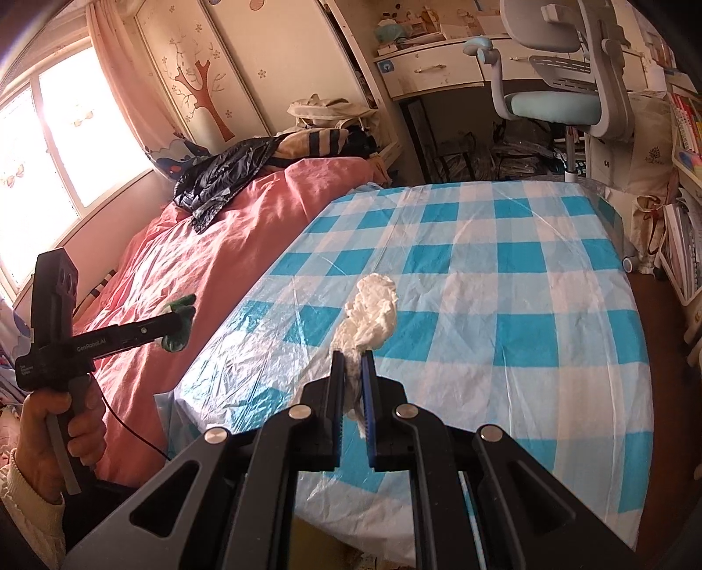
Input: Estimate the distance from the camera to point [259, 113]. Answer in millimetres. A rough figure will do. Number only.
Output: 1130
Input: Distance from point [340, 254] to point [232, 390] (millimetres)? A rough figure will do. Number only.
Output: 238
Input: From the camera, how far is point [232, 390] (millimetres)? A rough figure will do. Number only.
Output: 260
Input: how far past point [340, 254] is point [270, 140], depth-wise
Answer in millimetres. A rough figure will do. Number only.
Output: 381
